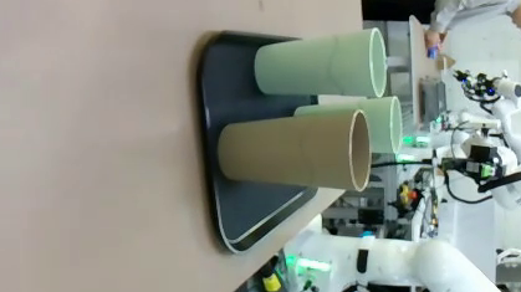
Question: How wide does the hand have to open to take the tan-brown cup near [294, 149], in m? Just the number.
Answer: 0.073

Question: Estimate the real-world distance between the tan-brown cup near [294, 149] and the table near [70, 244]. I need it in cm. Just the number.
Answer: 23.9

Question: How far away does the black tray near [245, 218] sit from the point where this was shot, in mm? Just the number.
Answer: 568

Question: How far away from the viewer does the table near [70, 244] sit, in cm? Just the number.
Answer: 30.9

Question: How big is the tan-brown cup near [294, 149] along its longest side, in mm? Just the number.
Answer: 172

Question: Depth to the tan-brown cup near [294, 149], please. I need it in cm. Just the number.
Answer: 46.2

